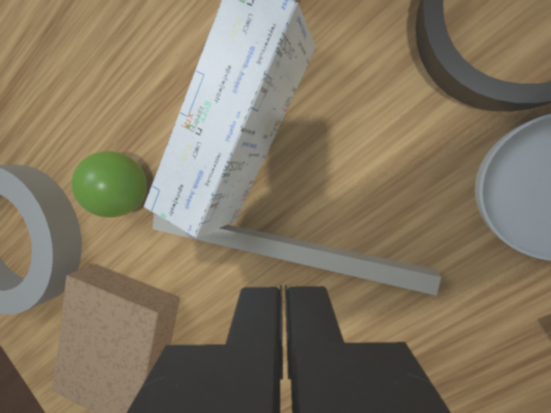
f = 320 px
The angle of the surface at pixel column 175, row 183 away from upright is 90 deg.
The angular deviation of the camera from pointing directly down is 17 deg.
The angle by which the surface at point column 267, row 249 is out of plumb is 90 deg.
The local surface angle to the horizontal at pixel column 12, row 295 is 0 deg.
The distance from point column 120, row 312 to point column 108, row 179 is 3.5 in.
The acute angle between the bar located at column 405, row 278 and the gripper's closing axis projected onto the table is 10 deg.
